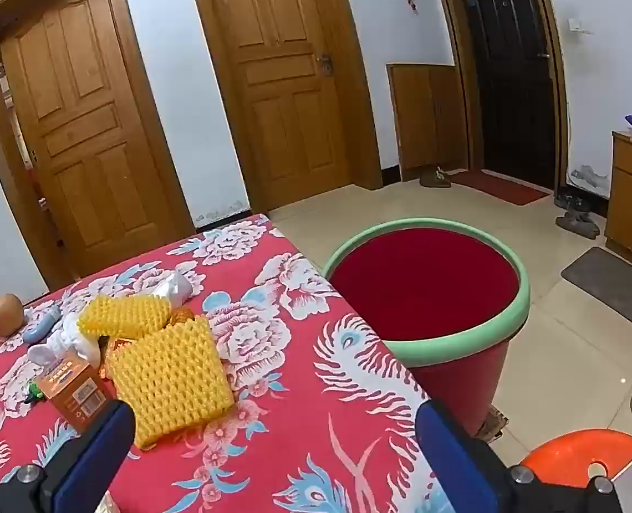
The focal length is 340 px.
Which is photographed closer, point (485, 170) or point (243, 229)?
point (243, 229)

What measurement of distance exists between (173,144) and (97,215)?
71.5 centimetres

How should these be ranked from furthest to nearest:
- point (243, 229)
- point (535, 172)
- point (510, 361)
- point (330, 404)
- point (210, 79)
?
point (535, 172) → point (210, 79) → point (510, 361) → point (243, 229) → point (330, 404)

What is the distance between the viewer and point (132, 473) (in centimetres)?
16.4

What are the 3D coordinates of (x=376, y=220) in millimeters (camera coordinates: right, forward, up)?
(340, 1898, 205)

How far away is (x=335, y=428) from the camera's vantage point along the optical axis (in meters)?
0.19

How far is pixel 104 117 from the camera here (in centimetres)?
162.9

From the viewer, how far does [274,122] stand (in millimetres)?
2141

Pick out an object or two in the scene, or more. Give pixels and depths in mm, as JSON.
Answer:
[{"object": "bin", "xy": [515, 302], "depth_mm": 271}]

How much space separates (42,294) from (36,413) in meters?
1.91

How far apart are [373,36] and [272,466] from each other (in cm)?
249.6

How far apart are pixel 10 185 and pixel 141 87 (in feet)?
2.96

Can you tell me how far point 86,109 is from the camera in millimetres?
1568

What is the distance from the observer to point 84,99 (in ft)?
5.06

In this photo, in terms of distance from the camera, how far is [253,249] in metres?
0.45

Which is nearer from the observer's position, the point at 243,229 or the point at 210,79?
the point at 243,229

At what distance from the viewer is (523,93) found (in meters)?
1.99

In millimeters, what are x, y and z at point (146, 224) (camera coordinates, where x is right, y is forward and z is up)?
(-1060, 1966, 233)
